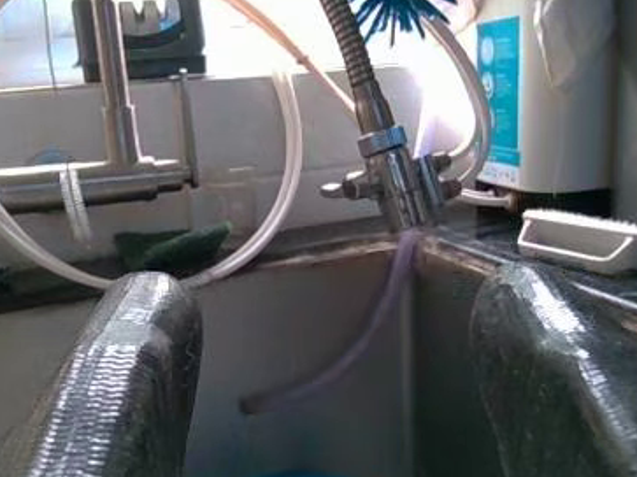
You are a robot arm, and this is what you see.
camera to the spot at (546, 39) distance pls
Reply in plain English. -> Close to 45cm.
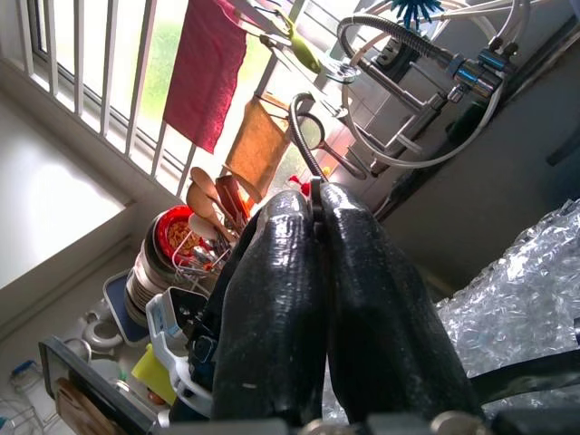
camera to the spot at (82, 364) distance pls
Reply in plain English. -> Close to 60cm.
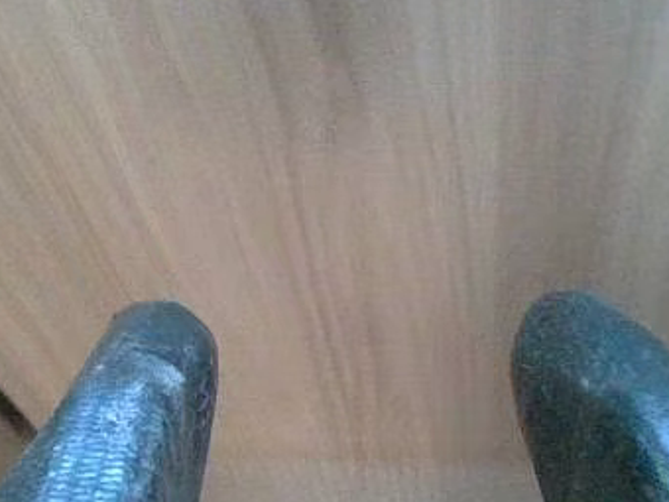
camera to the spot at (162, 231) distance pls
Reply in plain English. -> Close to 36cm.
